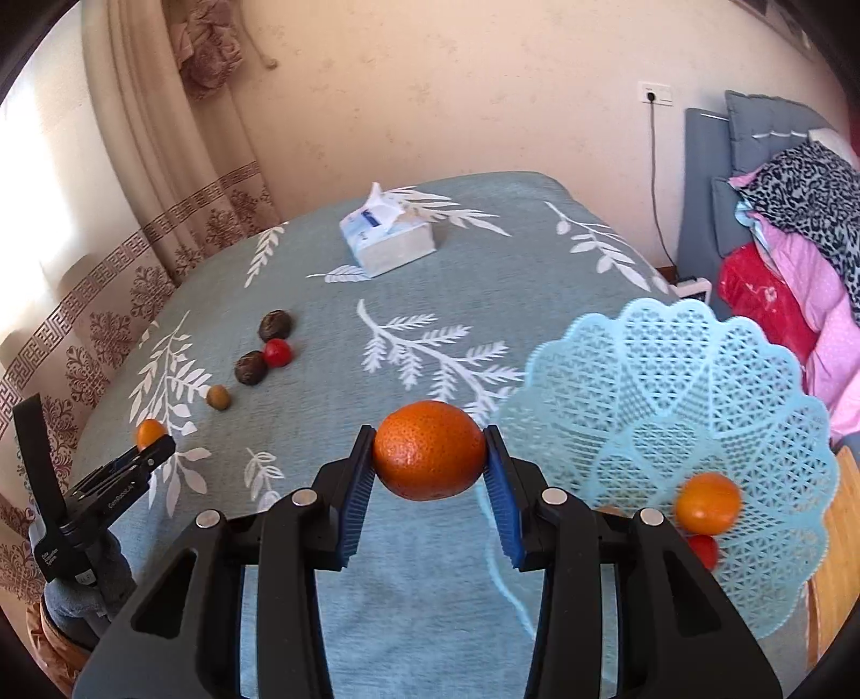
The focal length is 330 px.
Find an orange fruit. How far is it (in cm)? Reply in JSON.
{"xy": [428, 447], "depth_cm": 10.0}
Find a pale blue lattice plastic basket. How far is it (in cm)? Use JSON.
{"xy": [655, 397], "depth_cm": 18.3}
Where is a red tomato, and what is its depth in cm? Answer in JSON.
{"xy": [276, 352], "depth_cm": 30.5}
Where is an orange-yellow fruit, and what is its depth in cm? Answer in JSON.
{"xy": [150, 428], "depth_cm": 21.3}
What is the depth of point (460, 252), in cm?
38.0
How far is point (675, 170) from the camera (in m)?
0.95
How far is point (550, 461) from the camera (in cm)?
17.6
